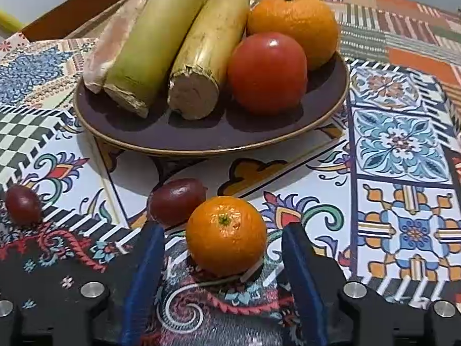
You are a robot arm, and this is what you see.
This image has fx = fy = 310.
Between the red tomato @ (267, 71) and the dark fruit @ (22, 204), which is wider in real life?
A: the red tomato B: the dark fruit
A
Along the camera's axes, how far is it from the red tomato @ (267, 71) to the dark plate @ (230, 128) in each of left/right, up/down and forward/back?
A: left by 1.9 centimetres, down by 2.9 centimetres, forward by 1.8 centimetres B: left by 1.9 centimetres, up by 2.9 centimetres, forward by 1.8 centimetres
A
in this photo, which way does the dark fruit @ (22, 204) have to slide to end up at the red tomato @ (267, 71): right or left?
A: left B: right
B
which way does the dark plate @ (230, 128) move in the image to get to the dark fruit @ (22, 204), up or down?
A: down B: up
A
